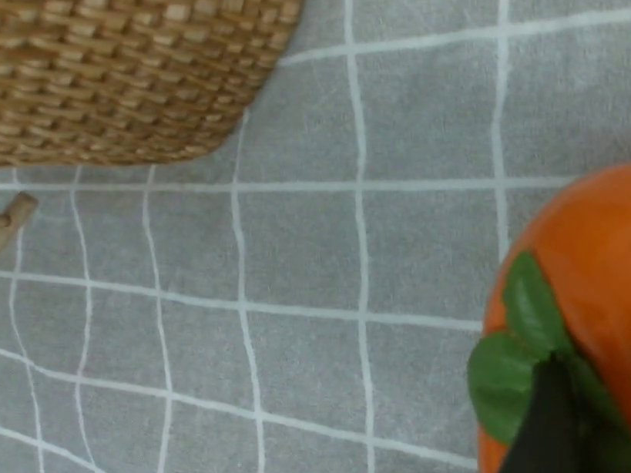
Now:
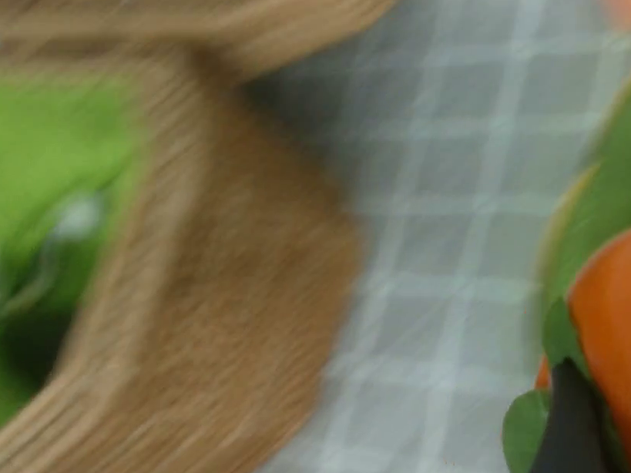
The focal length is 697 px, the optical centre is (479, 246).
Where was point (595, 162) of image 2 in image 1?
out of view
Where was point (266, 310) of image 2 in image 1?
out of view
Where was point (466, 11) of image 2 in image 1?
out of view
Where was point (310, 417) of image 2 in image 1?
[295, 24]
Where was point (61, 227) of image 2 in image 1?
out of view
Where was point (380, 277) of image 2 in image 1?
out of view
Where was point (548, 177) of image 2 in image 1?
out of view
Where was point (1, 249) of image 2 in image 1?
out of view
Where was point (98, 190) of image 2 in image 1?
out of view
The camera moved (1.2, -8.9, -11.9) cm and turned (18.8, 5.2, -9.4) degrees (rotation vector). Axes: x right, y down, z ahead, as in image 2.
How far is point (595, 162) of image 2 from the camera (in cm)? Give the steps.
In image 1: out of view, so can't triangulate
Depth ≈ 27.8 cm
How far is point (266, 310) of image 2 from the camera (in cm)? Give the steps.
In image 1: out of view, so can't triangulate
Depth ≈ 29.5 cm
